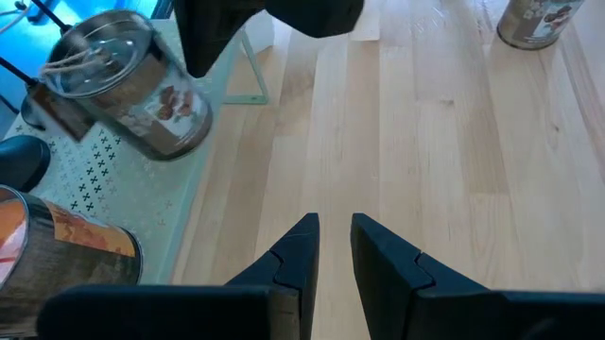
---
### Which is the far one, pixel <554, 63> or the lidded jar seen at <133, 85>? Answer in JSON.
{"answer": "pixel <554, 63>"}

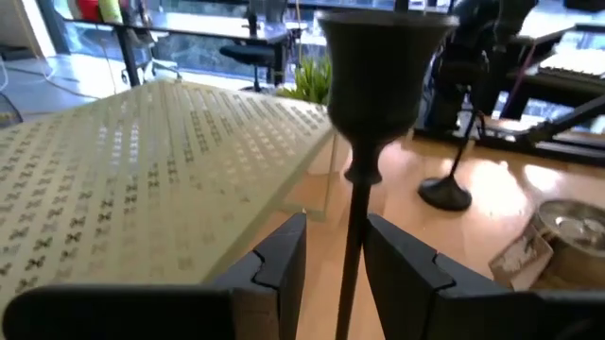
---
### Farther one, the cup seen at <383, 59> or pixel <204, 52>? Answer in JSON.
{"answer": "pixel <204, 52>"}

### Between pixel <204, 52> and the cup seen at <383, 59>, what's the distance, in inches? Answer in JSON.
{"answer_in": 163.1}

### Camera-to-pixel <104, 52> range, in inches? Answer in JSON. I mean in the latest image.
{"answer_in": 147.1}

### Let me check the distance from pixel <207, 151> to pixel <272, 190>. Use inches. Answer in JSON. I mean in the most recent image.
{"answer_in": 2.6}

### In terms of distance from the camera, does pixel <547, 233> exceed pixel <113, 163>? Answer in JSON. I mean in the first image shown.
{"answer": true}

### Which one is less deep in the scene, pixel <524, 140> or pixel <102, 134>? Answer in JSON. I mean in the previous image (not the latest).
{"answer": "pixel <102, 134>"}

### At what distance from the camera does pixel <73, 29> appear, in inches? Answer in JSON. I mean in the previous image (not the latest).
{"answer_in": 8.5}

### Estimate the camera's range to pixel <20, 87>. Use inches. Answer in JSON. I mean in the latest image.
{"answer_in": 124.6}

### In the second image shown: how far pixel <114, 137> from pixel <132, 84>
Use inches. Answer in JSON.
{"answer_in": 121.0}

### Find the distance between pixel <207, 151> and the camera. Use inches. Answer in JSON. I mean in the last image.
{"answer_in": 8.4}

